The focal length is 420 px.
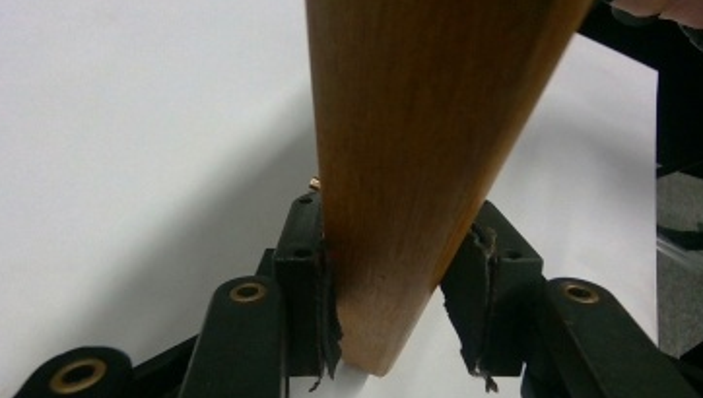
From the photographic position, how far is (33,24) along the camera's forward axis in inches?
10.17

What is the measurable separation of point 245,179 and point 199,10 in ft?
0.536

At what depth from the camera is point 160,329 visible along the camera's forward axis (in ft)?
0.533

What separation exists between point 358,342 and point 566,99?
298 millimetres

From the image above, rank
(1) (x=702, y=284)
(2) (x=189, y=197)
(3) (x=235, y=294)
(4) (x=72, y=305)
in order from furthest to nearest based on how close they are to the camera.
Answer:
(1) (x=702, y=284) > (2) (x=189, y=197) > (4) (x=72, y=305) > (3) (x=235, y=294)

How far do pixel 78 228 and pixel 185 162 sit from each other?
58 millimetres

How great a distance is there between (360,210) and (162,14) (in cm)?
29.0

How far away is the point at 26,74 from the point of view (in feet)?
0.756

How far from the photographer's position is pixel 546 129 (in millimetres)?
308

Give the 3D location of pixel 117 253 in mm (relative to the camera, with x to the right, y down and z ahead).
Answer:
(-100, 23, 178)

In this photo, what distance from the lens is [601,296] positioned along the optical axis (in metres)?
0.067

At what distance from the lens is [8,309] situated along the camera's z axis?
0.508ft

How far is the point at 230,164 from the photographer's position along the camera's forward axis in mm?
223

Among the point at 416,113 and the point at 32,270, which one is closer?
the point at 416,113

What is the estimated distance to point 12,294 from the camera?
0.158m

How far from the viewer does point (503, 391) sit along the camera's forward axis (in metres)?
0.176

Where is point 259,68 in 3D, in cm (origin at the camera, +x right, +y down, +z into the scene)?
(-6.1, -8.5, 27.9)

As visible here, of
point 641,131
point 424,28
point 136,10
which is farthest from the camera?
point 641,131

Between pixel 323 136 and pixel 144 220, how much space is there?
159 mm

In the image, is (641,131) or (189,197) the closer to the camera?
(189,197)

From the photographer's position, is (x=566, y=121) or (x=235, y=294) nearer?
(x=235, y=294)

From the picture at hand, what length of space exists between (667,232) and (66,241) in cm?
154.8

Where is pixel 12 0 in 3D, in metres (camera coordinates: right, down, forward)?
(-0.214, -0.125, 0.268)
